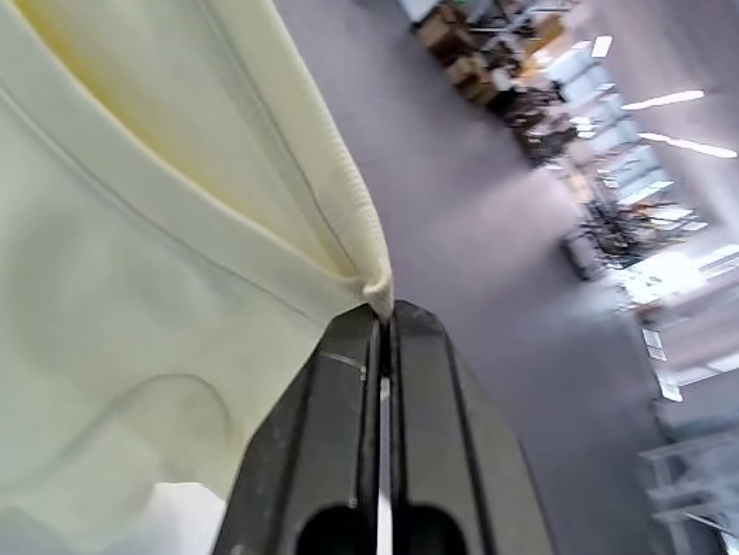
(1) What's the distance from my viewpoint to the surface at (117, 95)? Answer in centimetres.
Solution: 10.1 centimetres
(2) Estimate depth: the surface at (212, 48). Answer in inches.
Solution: 3.7 inches
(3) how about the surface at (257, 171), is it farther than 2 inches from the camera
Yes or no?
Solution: yes
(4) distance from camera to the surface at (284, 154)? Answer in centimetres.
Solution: 9.3 centimetres
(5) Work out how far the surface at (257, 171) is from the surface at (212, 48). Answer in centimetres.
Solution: 2.6 centimetres
